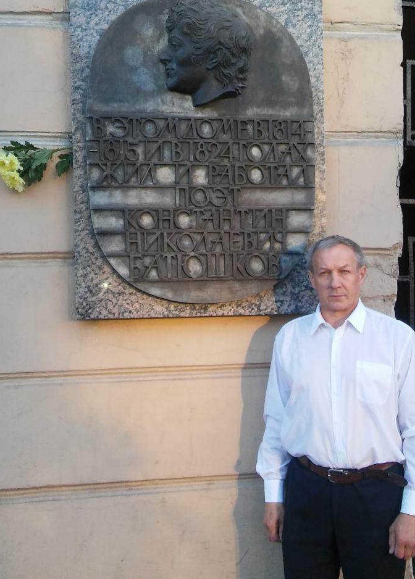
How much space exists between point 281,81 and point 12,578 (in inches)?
94.3

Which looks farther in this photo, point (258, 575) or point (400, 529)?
point (258, 575)

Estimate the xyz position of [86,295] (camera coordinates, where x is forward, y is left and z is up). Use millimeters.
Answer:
(2527, 506, -24)

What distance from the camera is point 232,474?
8.74 ft

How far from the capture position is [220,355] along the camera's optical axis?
8.73 feet

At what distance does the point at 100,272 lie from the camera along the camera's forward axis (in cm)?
254

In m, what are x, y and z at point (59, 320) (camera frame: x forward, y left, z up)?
(2.59, 0.63, -0.13)

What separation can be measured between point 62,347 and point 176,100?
116cm

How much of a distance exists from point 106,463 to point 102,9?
1939 mm

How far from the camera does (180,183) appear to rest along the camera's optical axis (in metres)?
2.53

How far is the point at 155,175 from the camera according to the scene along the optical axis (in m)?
2.52

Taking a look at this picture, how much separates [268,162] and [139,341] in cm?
95

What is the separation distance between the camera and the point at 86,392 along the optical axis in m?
2.59

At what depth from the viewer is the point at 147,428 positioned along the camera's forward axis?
261 centimetres

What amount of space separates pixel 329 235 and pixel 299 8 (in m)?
1.03

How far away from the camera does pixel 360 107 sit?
2779 mm

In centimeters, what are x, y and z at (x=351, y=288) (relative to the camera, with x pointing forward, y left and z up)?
(222, -53, 0)

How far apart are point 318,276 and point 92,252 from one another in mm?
950

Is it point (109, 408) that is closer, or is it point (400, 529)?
point (400, 529)

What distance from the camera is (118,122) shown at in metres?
2.50
